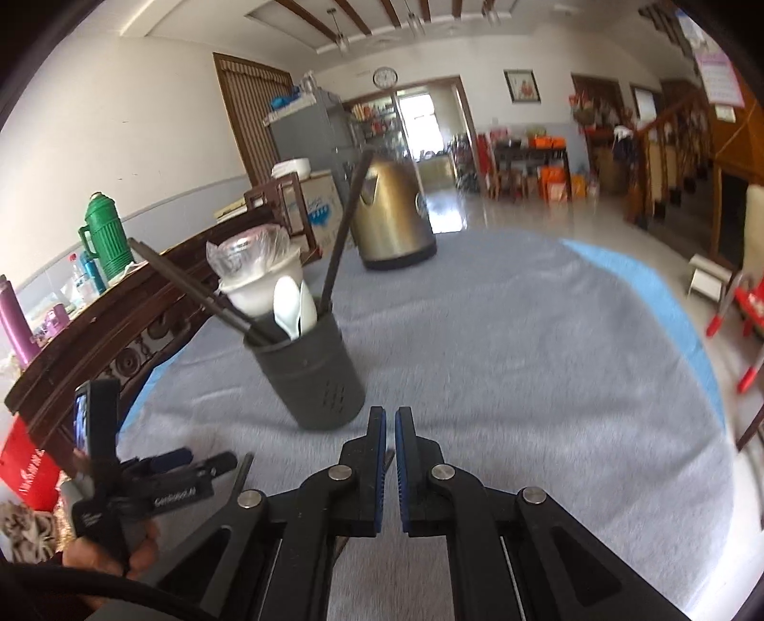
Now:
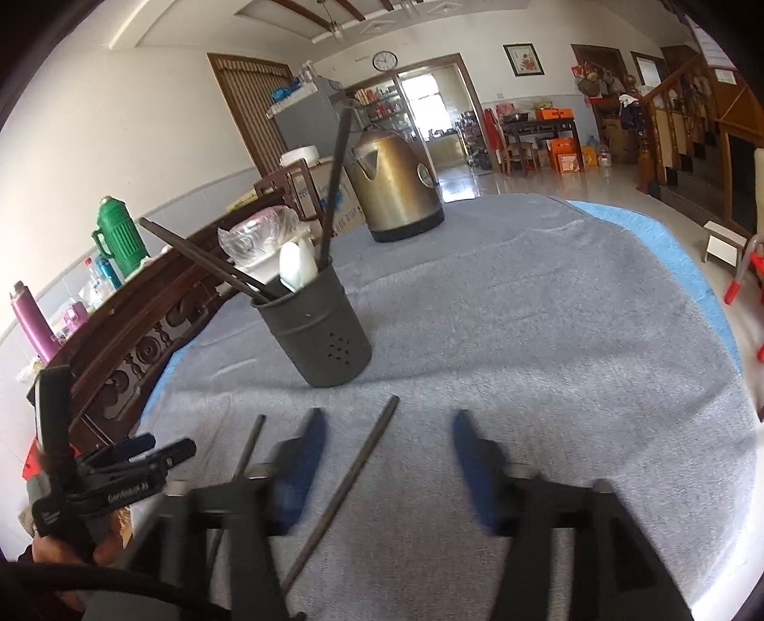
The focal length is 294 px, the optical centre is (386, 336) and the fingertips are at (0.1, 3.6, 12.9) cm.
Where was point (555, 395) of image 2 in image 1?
[549, 453]
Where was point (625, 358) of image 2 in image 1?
[616, 415]
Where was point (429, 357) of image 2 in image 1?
[425, 407]
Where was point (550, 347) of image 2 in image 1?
[545, 402]
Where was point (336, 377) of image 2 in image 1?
[329, 423]
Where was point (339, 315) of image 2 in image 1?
[336, 362]
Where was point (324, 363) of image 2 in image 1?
[319, 410]
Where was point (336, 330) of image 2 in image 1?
[332, 378]
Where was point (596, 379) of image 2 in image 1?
[588, 436]
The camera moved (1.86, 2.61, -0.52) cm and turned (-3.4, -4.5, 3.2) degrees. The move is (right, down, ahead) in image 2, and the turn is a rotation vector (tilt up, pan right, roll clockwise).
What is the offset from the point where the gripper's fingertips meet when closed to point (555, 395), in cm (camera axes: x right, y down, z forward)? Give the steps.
In image 1: (549, 453)
Lens distortion: too large to triangulate
Depth ~ 17.3 cm
Right of the camera ~ 11.4 cm
Down from the camera ~ 4.0 cm
Offset = (right, down, depth) - fingertips = (11.4, 4.0, 17.3) - (0.1, 3.6, 12.9) = (11.3, 0.4, 4.4) cm
Between the fingers? no
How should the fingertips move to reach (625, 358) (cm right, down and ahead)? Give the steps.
In image 1: (616, 415)
Lens distortion: too large to triangulate
Depth ~ 16.5 cm
Right of the camera ~ 17.8 cm
Down from the camera ~ 1.6 cm
Offset = (right, down, depth) - fingertips = (17.8, 1.6, 16.5) - (0.1, 3.6, 12.9) = (17.7, -2.0, 3.6) cm
Between the fingers? no
